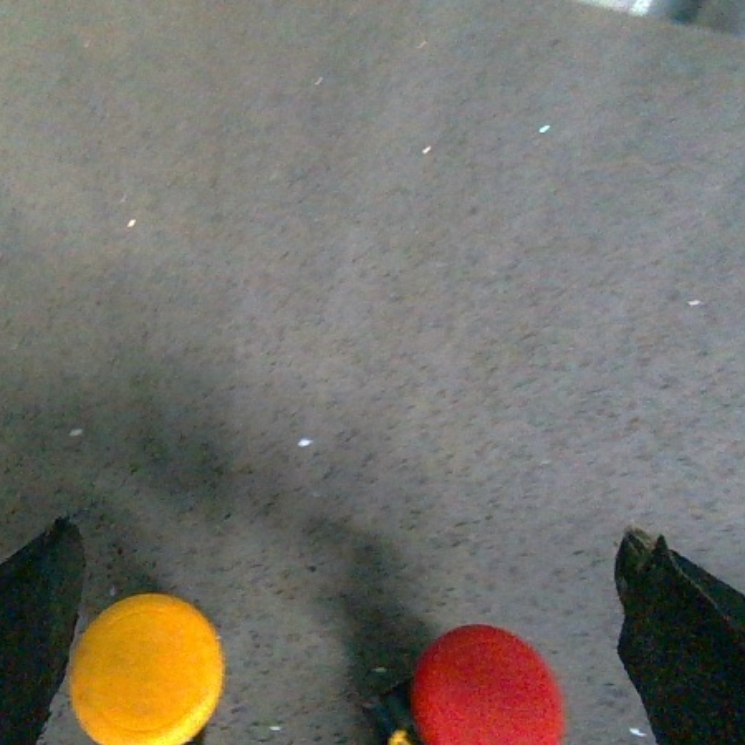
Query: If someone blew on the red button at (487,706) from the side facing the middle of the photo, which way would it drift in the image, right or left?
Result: right
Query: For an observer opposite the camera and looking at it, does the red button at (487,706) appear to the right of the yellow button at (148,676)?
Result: no
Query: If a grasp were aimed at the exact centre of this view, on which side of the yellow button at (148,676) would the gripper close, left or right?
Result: right
